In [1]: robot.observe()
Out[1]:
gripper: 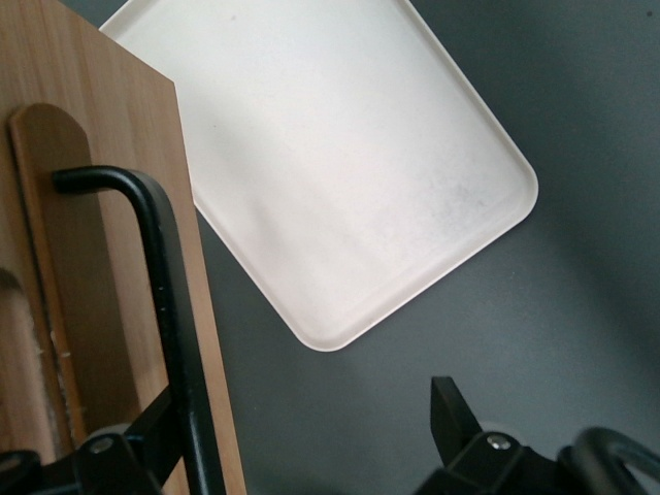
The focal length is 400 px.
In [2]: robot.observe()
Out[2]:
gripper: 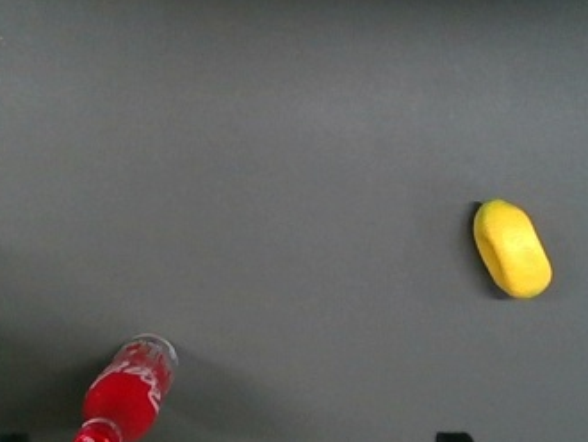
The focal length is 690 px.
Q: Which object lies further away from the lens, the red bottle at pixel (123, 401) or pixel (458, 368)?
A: pixel (458, 368)
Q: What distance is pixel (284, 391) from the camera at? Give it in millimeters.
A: roughly 613mm
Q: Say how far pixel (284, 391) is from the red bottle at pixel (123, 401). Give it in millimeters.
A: roughly 181mm
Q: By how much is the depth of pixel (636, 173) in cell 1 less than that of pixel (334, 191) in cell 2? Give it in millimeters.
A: 241mm
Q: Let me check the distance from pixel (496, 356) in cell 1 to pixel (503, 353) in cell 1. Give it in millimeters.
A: roughly 8mm
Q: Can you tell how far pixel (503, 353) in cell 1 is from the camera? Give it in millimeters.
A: roughly 388mm
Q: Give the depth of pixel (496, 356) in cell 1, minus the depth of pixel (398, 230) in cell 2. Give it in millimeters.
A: -215mm
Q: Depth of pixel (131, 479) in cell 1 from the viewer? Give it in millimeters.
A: roughly 81mm
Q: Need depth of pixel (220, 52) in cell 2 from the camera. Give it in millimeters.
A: roughly 584mm
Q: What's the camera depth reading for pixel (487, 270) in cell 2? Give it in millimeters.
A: roughly 610mm
